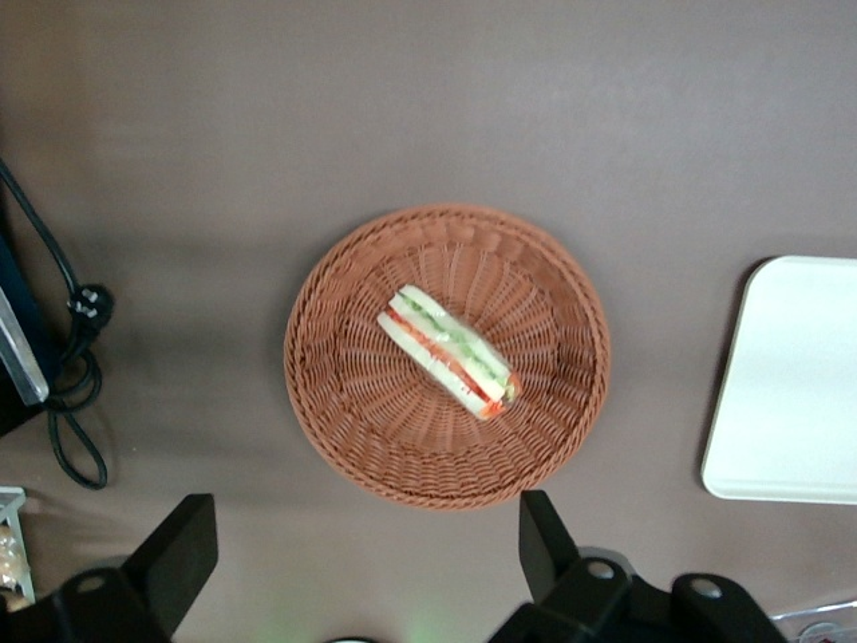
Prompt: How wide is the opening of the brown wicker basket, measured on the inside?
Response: 27.3 centimeters

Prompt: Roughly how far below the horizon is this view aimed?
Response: 74°

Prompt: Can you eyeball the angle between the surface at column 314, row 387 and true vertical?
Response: 30°

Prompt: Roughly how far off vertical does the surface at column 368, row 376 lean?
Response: 88°

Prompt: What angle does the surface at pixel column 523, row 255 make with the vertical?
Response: 29°

